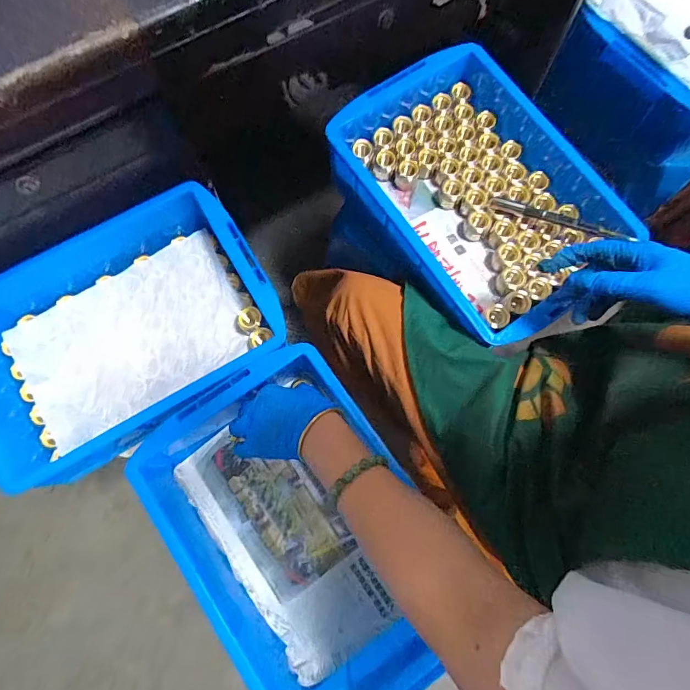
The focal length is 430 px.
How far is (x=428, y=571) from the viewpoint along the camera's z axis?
12.44 inches

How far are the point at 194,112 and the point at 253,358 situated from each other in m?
0.32

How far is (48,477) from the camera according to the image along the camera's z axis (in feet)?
1.54

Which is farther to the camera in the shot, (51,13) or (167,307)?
(167,307)

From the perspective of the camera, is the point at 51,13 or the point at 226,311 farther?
the point at 226,311

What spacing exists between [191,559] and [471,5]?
778 mm

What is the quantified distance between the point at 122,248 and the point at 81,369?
17.2cm

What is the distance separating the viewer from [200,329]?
56.5cm

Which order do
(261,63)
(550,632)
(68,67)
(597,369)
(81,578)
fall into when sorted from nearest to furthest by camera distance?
(550,632) < (68,67) < (597,369) < (261,63) < (81,578)

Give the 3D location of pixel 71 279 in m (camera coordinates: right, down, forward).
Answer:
(-0.371, -0.089, 0.581)

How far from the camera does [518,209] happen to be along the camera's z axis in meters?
0.55

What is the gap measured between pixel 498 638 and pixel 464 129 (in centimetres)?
57.0

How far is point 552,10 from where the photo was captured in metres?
0.68

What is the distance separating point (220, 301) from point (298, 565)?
0.35 metres

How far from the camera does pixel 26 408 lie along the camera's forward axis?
0.54m

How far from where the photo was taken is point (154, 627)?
94.6 cm

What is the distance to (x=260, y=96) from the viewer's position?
0.54 meters

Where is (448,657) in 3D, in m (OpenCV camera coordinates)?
(0.066, 0.201, 0.282)

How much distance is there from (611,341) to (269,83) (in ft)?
1.65

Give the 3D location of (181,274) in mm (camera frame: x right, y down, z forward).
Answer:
(-219, -95, 579)

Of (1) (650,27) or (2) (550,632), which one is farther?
(1) (650,27)

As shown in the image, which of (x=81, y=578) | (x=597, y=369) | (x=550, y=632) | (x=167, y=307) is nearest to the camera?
(x=550, y=632)

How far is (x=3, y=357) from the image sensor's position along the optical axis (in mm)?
546
